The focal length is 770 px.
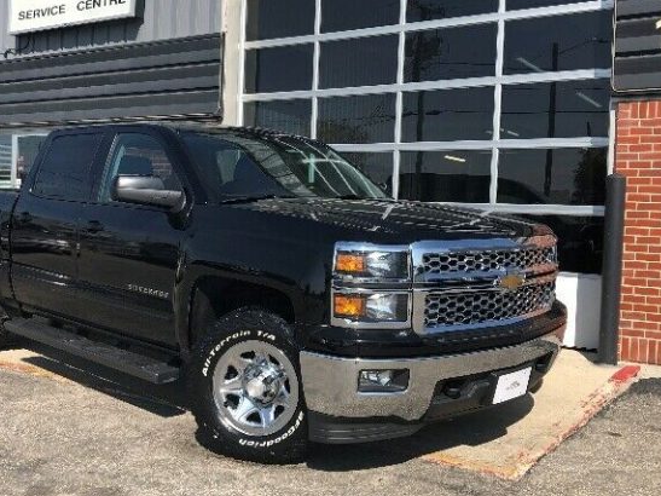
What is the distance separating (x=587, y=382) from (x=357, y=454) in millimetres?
2636

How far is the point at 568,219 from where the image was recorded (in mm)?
7645

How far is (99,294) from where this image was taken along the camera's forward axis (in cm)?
512

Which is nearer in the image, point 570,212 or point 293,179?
point 293,179

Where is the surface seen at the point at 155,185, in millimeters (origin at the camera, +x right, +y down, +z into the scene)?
(-1045, -372, 4566)

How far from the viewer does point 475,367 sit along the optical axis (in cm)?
396

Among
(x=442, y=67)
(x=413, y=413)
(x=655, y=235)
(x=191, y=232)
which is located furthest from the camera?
(x=442, y=67)

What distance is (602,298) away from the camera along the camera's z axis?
22.8 ft

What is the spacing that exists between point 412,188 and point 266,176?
4042 millimetres

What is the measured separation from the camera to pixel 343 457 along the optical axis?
434 centimetres

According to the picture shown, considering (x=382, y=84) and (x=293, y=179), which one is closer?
(x=293, y=179)

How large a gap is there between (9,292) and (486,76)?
16.9 feet

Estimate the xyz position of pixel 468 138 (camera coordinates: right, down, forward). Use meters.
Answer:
(1.49, -1.18, 8.28)

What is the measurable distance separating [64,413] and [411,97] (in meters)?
5.35

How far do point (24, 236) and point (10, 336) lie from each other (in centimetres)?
136

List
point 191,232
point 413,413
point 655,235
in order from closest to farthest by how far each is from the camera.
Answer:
1. point 413,413
2. point 191,232
3. point 655,235

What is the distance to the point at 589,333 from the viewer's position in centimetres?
739

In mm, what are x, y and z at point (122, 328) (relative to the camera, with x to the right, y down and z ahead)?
(-1362, 526, 5033)

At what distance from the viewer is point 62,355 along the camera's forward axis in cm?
672

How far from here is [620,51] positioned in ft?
22.9

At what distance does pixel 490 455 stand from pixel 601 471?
0.60 metres

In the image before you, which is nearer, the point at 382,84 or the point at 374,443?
the point at 374,443

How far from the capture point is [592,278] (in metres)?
7.40
